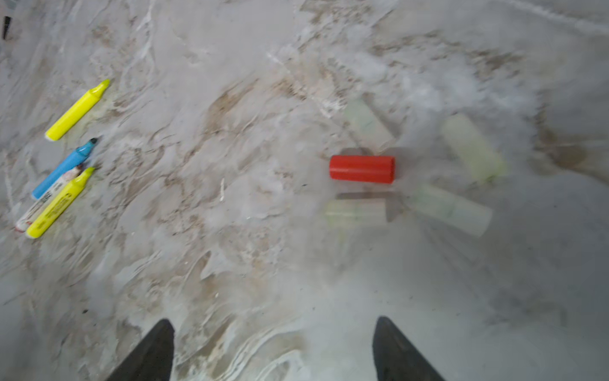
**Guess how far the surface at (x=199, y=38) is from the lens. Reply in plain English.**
The distance from the camera to the surface at (x=199, y=38) is 281 mm.

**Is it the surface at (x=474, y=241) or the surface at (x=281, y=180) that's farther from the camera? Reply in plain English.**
Between the surface at (x=474, y=241) and the surface at (x=281, y=180), the one lying at greater depth is the surface at (x=281, y=180).

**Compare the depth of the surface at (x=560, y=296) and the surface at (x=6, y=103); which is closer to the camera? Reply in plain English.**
Looking at the surface at (x=560, y=296) and the surface at (x=6, y=103), what sits nearer the lens is the surface at (x=560, y=296).

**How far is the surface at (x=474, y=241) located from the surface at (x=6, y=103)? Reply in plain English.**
The surface at (x=6, y=103) lies at a distance from the surface at (x=474, y=241) of about 700 mm.

